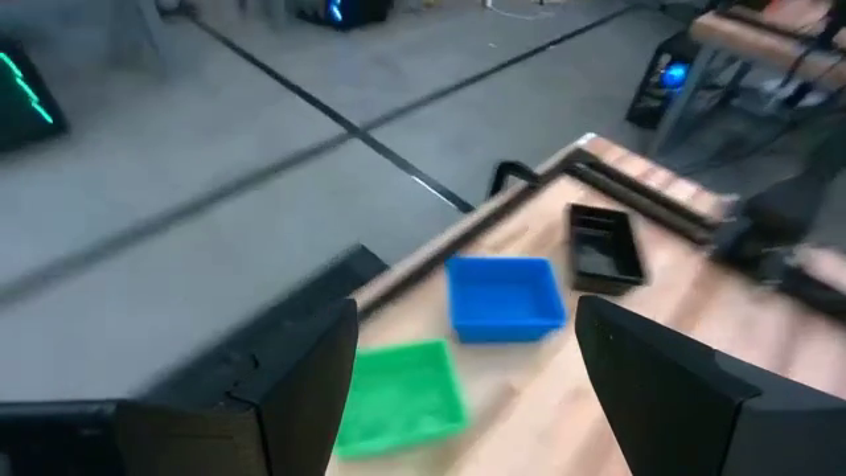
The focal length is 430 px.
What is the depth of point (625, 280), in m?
0.65
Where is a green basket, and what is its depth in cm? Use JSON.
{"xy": [403, 410], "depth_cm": 54.4}
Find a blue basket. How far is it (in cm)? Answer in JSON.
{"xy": [506, 306], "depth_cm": 65.4}
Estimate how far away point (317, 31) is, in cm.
344.0
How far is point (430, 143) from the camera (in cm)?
248.8
